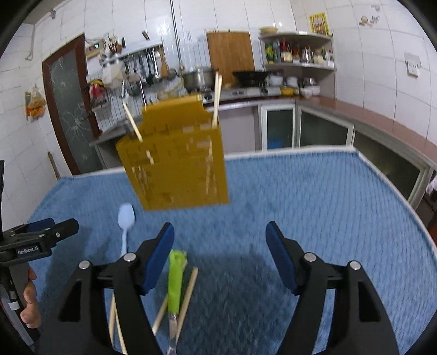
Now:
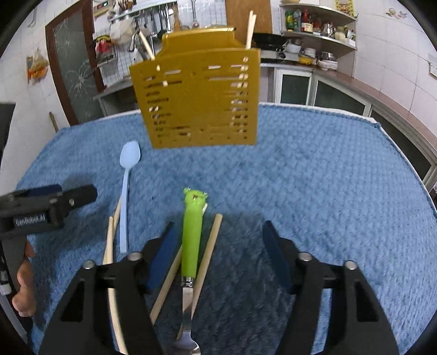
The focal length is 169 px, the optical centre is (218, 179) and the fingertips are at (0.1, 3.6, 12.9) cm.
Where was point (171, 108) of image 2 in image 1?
[154, 178]
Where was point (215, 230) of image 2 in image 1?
[192, 280]
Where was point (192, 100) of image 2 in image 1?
[170, 172]
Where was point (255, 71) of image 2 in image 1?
[218, 146]
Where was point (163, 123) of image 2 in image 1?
[150, 190]
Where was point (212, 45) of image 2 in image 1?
[184, 117]
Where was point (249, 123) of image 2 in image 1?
[220, 188]
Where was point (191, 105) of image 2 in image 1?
[170, 176]
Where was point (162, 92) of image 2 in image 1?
[145, 166]
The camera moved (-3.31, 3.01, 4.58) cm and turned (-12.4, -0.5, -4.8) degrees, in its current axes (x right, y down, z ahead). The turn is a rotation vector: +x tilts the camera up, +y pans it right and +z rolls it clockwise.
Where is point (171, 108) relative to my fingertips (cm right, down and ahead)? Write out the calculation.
In image 1: (154, 178)
Lens distortion: too large to triangulate
Depth ≈ 18.9 cm
Right of the camera ≈ -5.9 cm
Down from the camera ≈ -8.8 cm
From the fingertips = (right, down, depth) - fingertips = (-5.9, -8.8, 18.9) - (0.1, 3.6, 12.9) = (-6.0, -12.4, 6.0) cm
Between the fingers? no
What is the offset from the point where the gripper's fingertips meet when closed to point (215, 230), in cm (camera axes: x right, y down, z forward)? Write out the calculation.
In image 1: (192, 280)
Lens distortion: too large to triangulate
Depth ≈ 13.9 cm
Right of the camera ≈ -0.3 cm
Down from the camera ≈ 4.4 cm
From the fingertips = (right, down, depth) - fingertips = (-0.3, 4.4, 13.9) - (0.1, 3.6, 12.9) = (-0.4, 0.8, 1.0) cm
Between the fingers? maybe
